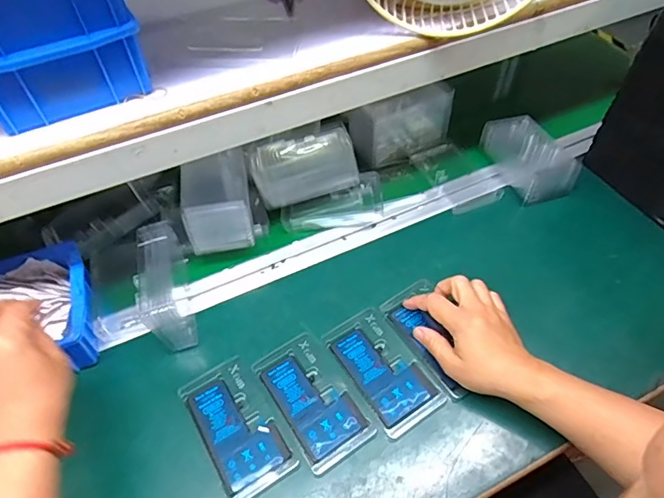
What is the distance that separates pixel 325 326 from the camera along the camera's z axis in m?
0.52

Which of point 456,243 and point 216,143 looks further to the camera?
point 456,243

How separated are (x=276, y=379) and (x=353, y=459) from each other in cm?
10.7

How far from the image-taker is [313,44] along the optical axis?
0.46 meters

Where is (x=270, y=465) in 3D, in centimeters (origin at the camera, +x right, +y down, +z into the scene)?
(-5.7, 19.9, 43.7)

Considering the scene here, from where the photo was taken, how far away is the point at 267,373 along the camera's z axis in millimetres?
488

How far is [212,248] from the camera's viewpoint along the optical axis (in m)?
0.56

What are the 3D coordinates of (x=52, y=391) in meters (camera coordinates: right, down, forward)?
(-0.212, 0.108, 0.359)

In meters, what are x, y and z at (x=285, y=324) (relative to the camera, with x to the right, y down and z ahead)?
(-0.051, 0.084, 0.528)

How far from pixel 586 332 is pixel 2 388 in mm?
555

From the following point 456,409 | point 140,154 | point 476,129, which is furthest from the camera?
point 476,129

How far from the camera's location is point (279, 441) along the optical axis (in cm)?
44.8

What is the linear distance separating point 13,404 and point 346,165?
42.3 centimetres

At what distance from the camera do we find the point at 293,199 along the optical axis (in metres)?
0.61

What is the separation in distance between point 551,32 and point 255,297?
17.79 inches

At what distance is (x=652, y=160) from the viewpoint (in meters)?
0.58

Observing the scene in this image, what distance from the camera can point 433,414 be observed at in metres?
0.46

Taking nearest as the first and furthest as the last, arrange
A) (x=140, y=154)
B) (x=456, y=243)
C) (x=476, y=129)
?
(x=140, y=154) < (x=456, y=243) < (x=476, y=129)

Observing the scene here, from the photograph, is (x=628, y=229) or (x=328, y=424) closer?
(x=328, y=424)

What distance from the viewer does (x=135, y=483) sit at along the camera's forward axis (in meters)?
0.44

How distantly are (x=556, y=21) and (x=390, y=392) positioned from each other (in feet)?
1.45

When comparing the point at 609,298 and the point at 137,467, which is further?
the point at 609,298

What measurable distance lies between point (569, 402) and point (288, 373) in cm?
26.4
